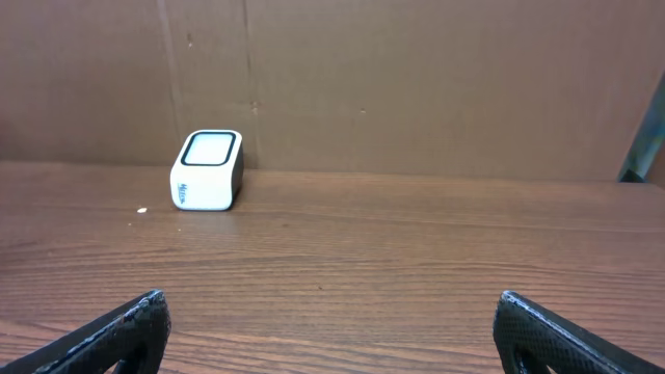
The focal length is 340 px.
The estimated depth of the surface at (x=177, y=184) from the camera is 485 mm.
The picture puts the surface at (x=530, y=202) at a depth of 543 mm.
A string stretched from the surface at (x=316, y=344) to the surface at (x=46, y=137) would measure 698 mm.
